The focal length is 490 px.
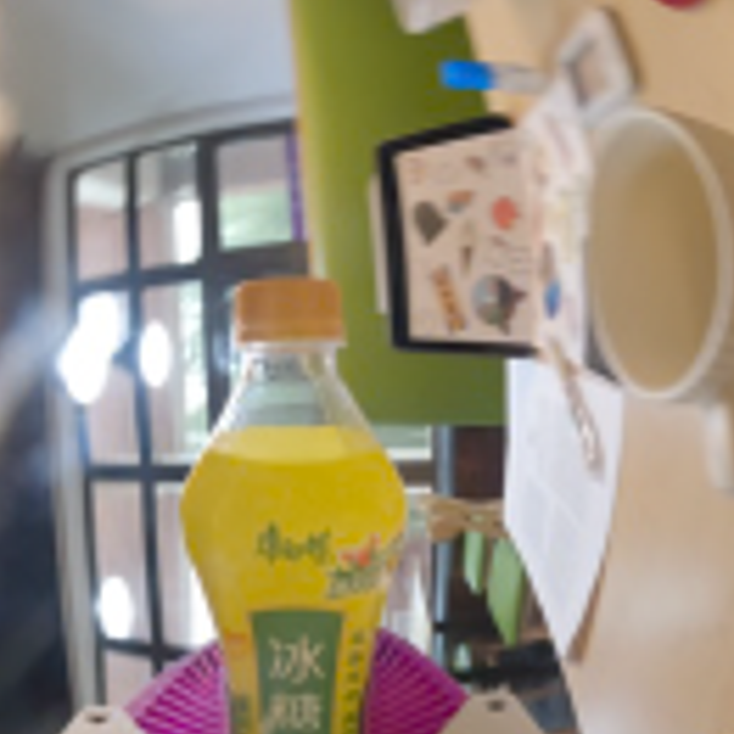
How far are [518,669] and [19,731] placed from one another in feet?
9.944

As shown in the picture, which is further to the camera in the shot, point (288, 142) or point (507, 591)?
point (288, 142)

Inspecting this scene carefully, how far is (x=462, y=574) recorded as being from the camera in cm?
283.8

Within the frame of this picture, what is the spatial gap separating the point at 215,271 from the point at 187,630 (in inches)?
99.62

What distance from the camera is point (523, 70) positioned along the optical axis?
0.330 meters

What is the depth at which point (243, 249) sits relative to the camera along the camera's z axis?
3.028 meters

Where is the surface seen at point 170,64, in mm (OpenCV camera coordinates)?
(-912, -1616, 2012)

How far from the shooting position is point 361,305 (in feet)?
3.628

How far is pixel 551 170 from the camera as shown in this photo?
14.73 inches

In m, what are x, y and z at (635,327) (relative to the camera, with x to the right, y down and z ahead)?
(0.094, -0.017, 0.152)

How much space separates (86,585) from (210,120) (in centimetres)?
339.6

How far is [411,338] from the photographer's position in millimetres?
568

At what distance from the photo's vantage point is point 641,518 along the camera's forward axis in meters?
0.244

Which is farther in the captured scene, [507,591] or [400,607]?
[400,607]

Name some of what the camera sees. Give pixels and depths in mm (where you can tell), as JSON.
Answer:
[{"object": "green wall panel", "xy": [350, 86], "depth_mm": 1013}, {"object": "white cup", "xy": [680, 254], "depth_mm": 154}, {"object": "dark-framed window", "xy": [159, 254]}]

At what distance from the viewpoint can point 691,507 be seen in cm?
18.9

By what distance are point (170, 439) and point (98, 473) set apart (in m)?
0.644
